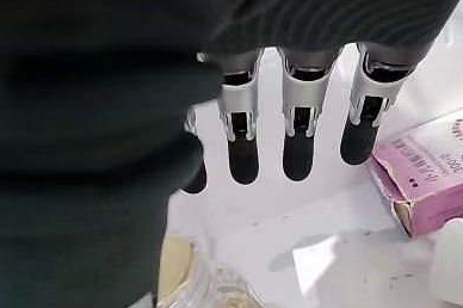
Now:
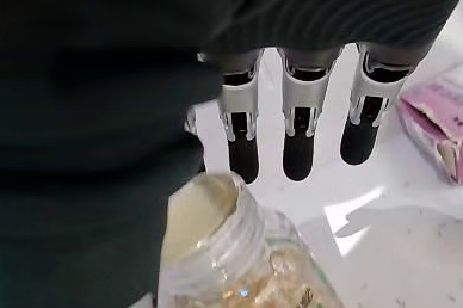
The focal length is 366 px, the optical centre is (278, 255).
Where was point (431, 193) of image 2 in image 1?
[388, 245]
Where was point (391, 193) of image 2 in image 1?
[353, 240]
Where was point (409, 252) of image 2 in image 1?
[363, 301]
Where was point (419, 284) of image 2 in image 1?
out of view
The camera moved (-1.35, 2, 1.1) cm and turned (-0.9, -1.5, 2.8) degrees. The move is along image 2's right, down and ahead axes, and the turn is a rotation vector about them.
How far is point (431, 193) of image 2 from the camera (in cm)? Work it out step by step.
In image 1: (388, 245)
Lens distortion: small
Corrected for the turn = (388, 245) rotated by (0.9, 1.5, -2.8) degrees = (398, 233)
Shift in y = 233 - 193 = 40 px
Pixels from centre = 233 - 255 = -22 px
Depth = (focal length × move down - pixels from centre × move ahead) / shift = (366 × 2 - (-22) × 1.1) / 40 = (732 - (-24.2)) / 40 = 756.2 / 40 = 18.9 cm
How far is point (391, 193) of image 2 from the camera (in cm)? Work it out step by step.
In image 1: (353, 240)
Lens distortion: small
Corrected for the turn = (353, 240) rotated by (0.9, 1.5, -2.8) degrees = (362, 230)
Shift in y = 230 - 193 = 37 px
Pixels from centre = 230 - 255 = -25 px
Depth = (focal length × move down - pixels from centre × move ahead) / shift = (366 × 2 - (-25) × 1.1) / 37 = (732 - (-27.5)) / 37 = 759.5 / 37 = 20.5 cm
